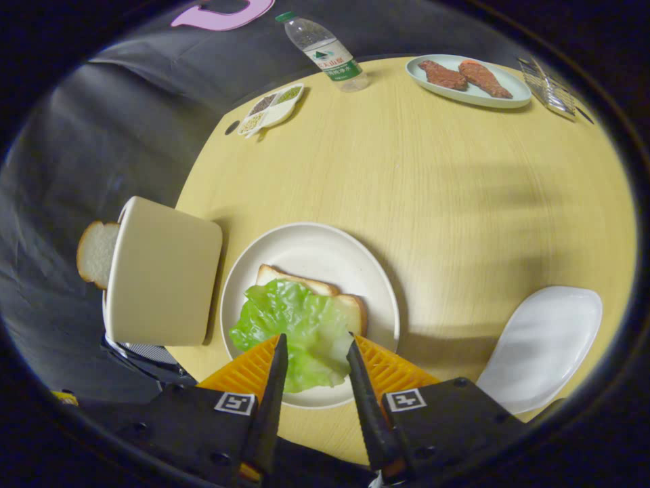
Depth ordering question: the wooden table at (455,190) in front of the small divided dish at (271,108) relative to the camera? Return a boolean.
True

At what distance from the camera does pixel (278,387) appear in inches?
3.4 inches

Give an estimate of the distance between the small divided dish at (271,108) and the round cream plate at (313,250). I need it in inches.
15.1 inches

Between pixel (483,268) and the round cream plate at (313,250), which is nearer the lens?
Pixel (483,268)

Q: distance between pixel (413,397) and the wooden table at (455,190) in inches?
7.9 inches

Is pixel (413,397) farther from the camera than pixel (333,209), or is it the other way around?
Pixel (333,209)

